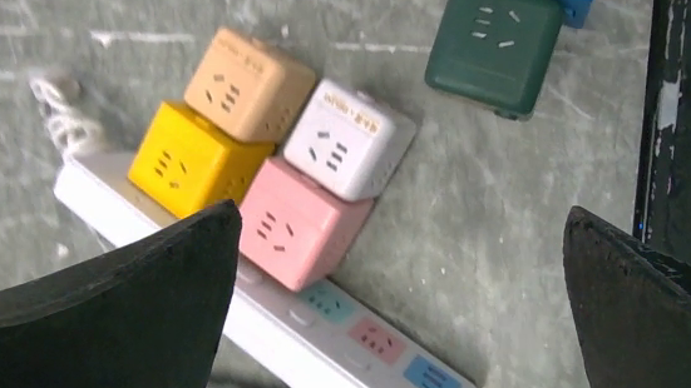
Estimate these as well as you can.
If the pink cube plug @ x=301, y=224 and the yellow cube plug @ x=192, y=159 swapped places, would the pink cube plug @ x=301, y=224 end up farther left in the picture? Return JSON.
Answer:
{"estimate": "yes"}
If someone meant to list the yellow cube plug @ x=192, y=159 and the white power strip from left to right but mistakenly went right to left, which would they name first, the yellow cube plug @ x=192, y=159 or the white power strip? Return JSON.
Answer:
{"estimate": "the white power strip"}
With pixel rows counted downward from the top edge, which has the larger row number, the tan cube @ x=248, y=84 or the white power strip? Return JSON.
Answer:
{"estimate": "the white power strip"}
